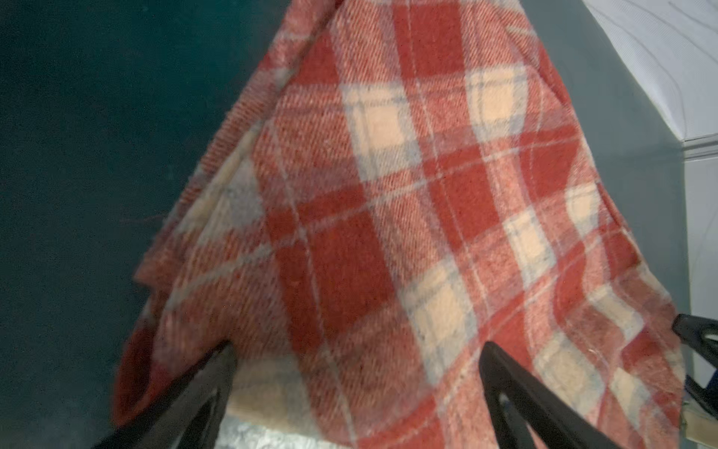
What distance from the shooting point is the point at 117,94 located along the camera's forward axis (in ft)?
0.290

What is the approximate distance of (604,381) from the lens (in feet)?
0.596

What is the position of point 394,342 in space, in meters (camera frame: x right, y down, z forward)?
(0.017, 0.051, 0.110)

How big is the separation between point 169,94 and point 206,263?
6.3 cm

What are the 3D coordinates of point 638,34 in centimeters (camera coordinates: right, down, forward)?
(37.2, -22.5, 32.9)

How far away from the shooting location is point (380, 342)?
0.355 ft

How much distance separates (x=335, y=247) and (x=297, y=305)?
2.6cm

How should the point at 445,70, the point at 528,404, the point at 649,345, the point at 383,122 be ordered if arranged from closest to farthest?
the point at 528,404, the point at 383,122, the point at 445,70, the point at 649,345

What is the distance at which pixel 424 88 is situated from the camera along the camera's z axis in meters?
0.138

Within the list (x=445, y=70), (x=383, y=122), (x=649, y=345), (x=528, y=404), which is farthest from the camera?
(x=649, y=345)

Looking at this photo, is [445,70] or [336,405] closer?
[336,405]

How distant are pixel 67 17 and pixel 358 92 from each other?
0.341ft

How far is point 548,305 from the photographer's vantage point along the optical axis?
17.6cm

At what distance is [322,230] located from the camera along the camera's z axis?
106 mm

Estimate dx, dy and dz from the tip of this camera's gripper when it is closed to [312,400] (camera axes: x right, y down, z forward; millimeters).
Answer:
(-16, 15, 4)

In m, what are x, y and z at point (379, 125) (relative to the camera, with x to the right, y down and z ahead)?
(0.011, -0.042, 0.122)

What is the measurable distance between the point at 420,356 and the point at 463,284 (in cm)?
4.4

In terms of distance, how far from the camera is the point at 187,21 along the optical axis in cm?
10.0

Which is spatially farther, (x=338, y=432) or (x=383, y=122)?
(x=383, y=122)

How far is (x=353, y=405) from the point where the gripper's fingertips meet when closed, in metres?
0.021

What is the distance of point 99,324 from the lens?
0.082 meters

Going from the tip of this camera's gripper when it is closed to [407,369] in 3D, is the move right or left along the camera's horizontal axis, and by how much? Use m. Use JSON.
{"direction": "right", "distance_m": 0.023}

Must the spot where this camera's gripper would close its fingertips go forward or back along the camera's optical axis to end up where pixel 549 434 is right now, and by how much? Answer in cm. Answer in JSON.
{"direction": "back", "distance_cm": 3.1}

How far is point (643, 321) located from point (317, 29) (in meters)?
0.329

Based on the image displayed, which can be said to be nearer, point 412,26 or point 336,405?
point 336,405

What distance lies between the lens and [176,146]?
3.77 inches

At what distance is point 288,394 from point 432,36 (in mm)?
177
